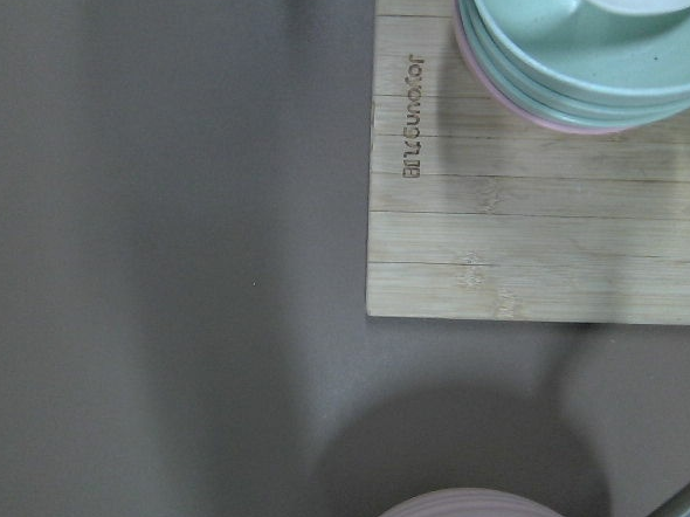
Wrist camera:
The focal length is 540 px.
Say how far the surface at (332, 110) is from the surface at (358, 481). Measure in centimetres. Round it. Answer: About 24 cm.
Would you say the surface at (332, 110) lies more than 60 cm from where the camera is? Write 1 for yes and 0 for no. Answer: 0
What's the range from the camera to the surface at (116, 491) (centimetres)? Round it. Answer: About 35 cm from the camera.
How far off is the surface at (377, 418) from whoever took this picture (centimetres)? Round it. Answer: The camera is 35 cm from the surface at (377, 418).
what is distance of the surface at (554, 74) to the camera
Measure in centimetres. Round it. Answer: Roughly 20 cm.
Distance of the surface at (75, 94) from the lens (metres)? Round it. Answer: Roughly 0.33 m.
